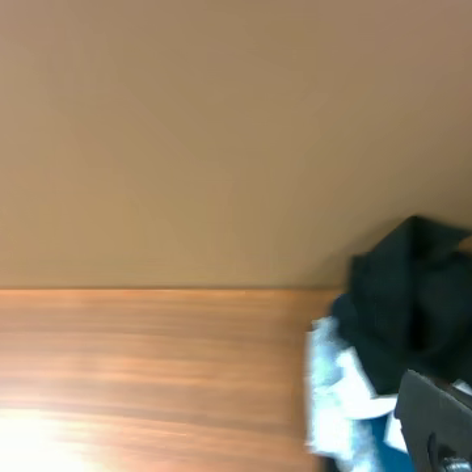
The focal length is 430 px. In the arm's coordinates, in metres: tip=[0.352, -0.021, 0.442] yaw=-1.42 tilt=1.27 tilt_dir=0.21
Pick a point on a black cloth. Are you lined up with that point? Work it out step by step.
Black cloth: at (438, 316)
Spot straight below the gripper: below the picture
Offset right in the picture ≈ 0.177 m
Offset up in the picture ≈ 0.203 m
Picture right, in the arm's axes = (cos(yaw), sin(yaw)) = (cos(-1.42), sin(-1.42)) = (0.150, -0.989)
Picture up, in the arm's axes = (-sin(yaw), cos(yaw)) = (0.989, 0.150)
Move = offset right · picture right + offset up · picture up = 0.177 · (0.150, -0.989) + 0.203 · (0.989, 0.150) = (0.227, -0.145) m
New position = tip + move = (0.352, -0.021) + (0.227, -0.145) = (0.579, -0.166) m
Length of the move = √(0.227² + (-0.145)²) = 0.269 m
Lined up (within 0.02 m)? 0.269 ≥ 0.02, so no
